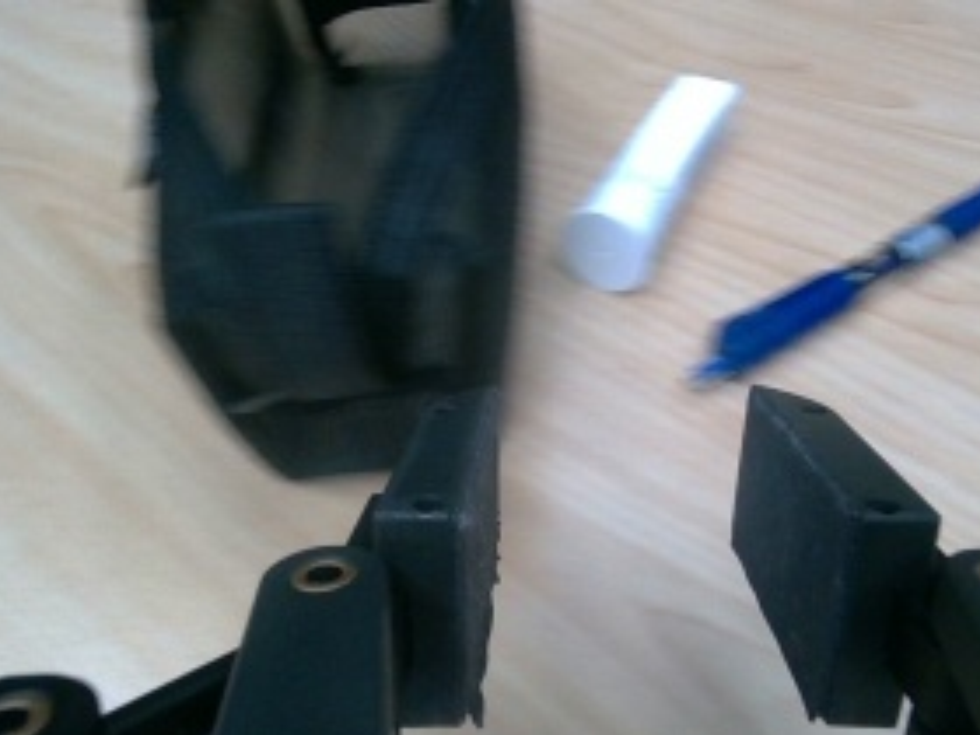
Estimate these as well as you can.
**Question:** Ignoring the half of the frame that the blue pen at pixel [761, 330] is in, which half remains to look at, left or right?
**Answer:** left

**Question:** With pixel rows counted downward from the top edge, which has the larger row number, the black pouch at pixel [337, 127] or the blue pen at pixel [761, 330]?
**Answer:** the blue pen

**Question:** Which direction, right or left, in the image should the black pouch at pixel [337, 127] be carried to place it onto the white eraser at pixel [621, 222]?
**Answer:** right

**Question:** To bring the black pouch at pixel [337, 127] horizontally closer to the blue pen at pixel [761, 330], is moving it leftward in the image the wrong way?
**Answer:** yes

